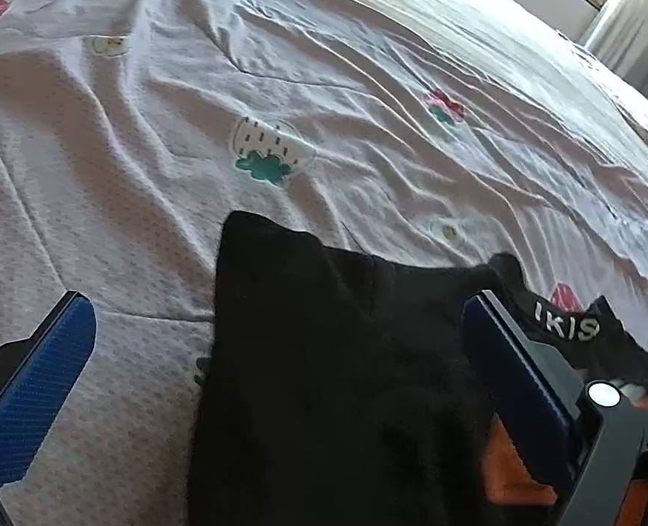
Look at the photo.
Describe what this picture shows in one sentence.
A gripper with two blue-padded fingers is positioned over a black garment lying on a pale bedspread with a fruit print.
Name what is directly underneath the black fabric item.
A pale, fruit-patterned bed cover
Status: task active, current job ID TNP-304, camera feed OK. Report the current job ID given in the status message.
TNP-304
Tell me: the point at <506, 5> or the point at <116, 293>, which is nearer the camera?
point at <116, 293>
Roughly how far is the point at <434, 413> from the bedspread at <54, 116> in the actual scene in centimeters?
26.5
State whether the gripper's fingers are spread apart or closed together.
The gripper's fingers are spread apart.
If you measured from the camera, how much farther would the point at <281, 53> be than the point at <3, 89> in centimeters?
19.1
